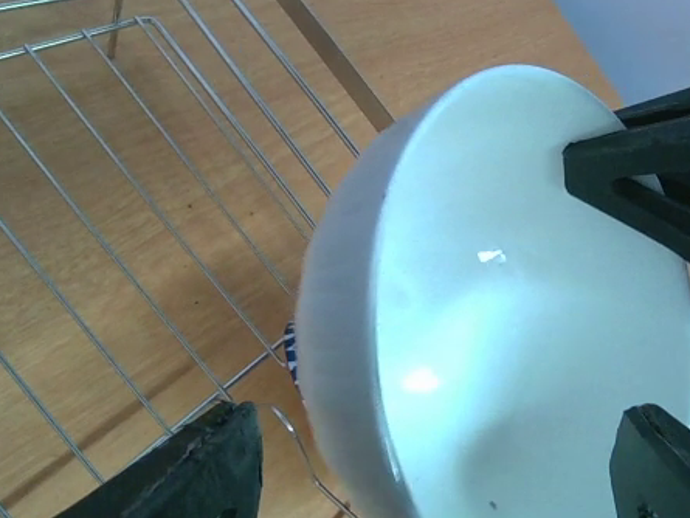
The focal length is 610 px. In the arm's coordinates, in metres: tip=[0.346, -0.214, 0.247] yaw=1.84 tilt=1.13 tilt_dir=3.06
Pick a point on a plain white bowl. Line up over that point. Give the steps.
Plain white bowl: pixel (484, 320)
Going straight down, the gripper lands at: (397, 449)
Gap right in the image ≈ 0.057 m
Gap up in the image ≈ 0.054 m
Image right, in the arm's axes = (cos(yaw), sin(yaw)) = (cos(1.84), sin(1.84)) = (-0.266, 0.964)
Image up, in the arm's axes = (-sin(yaw), cos(yaw)) = (-0.964, -0.266)
Move = gap right × image right + gap up × image up = 0.057 × (-0.266, 0.964) + 0.054 × (-0.964, -0.266) = (-0.067, 0.041) m
Goal = tip + move = (0.346, -0.214) + (-0.067, 0.041) = (0.279, -0.173) m
Length of the move = √((-0.067)² + 0.041²) = 0.079 m
Already lined up (within 0.02 m)? 0.079 ≥ 0.02, so no
